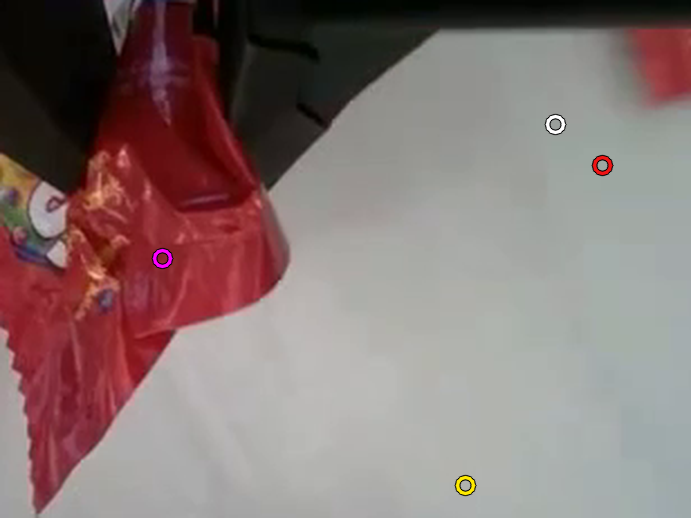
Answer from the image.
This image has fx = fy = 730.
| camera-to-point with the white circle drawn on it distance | 277 millimetres |
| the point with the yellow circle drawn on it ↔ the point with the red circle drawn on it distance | 129 millimetres |
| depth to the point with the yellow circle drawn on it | 286 millimetres |
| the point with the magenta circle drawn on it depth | 91 millimetres |
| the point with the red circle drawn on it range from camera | 278 millimetres |
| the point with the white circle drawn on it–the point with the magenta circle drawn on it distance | 214 millimetres |
